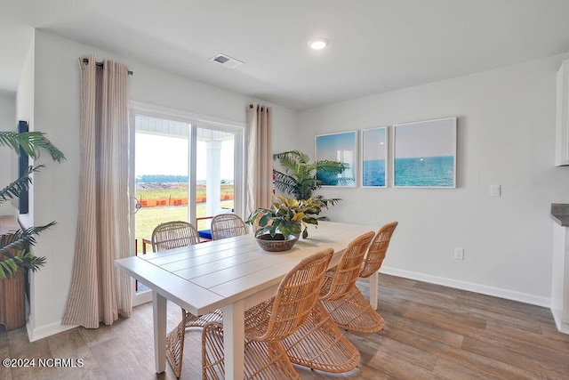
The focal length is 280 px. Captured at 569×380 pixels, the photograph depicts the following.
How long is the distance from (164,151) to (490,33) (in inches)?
126

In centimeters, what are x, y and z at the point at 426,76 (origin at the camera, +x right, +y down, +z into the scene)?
(160, -128, 310)

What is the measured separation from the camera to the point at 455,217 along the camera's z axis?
319 centimetres

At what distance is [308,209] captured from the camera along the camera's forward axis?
2068 mm

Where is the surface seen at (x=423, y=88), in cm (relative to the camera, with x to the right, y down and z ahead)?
(170, -124, 337)

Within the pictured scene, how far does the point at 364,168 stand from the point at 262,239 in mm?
2387

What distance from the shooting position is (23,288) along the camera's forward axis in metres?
2.39

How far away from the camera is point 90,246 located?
2291 millimetres

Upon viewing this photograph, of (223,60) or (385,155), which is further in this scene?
(385,155)

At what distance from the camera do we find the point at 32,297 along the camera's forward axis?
2.17 m

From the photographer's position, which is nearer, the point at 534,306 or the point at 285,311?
the point at 285,311

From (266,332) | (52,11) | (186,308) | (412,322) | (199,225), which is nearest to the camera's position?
(186,308)

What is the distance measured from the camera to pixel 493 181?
2.94 meters

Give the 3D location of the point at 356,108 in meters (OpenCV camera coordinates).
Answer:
(1.02, -1.17, 3.94)

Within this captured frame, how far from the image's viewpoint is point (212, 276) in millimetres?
1449

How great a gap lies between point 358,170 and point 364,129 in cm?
57

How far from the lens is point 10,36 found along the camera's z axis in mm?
2232

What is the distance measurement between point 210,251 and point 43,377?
1.26 metres

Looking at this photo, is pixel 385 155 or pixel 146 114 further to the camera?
pixel 385 155

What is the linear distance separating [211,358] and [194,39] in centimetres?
242

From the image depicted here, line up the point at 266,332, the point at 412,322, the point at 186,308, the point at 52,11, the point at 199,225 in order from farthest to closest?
the point at 199,225 → the point at 412,322 → the point at 52,11 → the point at 266,332 → the point at 186,308

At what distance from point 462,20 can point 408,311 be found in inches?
97.3

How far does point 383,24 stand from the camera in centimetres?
209
